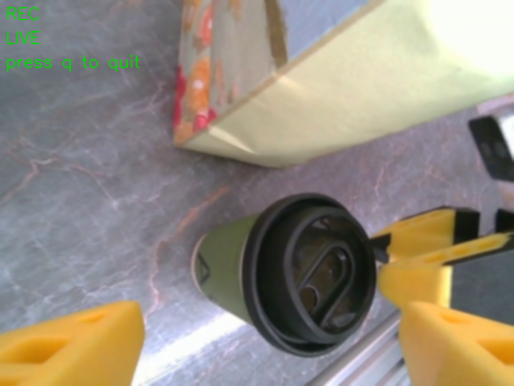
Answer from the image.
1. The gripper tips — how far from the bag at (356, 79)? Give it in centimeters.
11.0 cm
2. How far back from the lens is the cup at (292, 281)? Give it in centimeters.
15.4 cm
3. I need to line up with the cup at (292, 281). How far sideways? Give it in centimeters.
right: 1.0 cm
